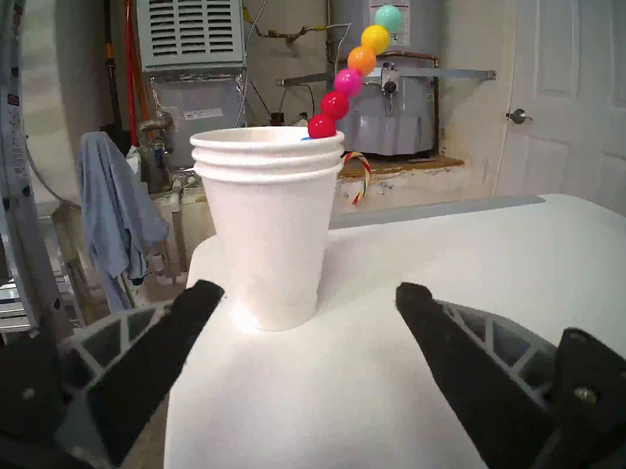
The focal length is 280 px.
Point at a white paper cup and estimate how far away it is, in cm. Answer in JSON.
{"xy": [269, 182], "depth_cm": 13.4}
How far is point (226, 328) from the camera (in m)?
0.195
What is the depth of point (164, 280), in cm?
113.2
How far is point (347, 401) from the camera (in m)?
0.144
